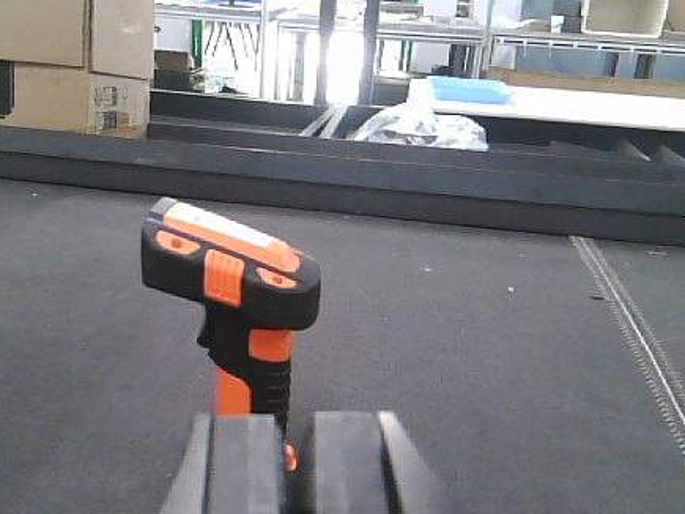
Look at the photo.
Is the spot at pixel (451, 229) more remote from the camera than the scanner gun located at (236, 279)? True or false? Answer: true
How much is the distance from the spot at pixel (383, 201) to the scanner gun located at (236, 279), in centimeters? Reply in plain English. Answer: The scanner gun located at (236, 279) lies at a distance from the spot at pixel (383, 201) of about 65.6 centimeters.
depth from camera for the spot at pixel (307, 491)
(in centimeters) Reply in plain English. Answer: The range from the camera to the spot at pixel (307, 491) is 9.7 centimeters.
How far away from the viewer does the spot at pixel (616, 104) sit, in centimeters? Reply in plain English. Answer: In camera coordinates, the spot at pixel (616, 104) has a depth of 238.1 centimeters.
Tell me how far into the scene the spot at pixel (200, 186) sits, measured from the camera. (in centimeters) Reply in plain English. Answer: The spot at pixel (200, 186) sits 107.3 centimeters from the camera.
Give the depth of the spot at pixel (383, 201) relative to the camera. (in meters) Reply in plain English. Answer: The distance between the lens and the spot at pixel (383, 201) is 1.049 meters.
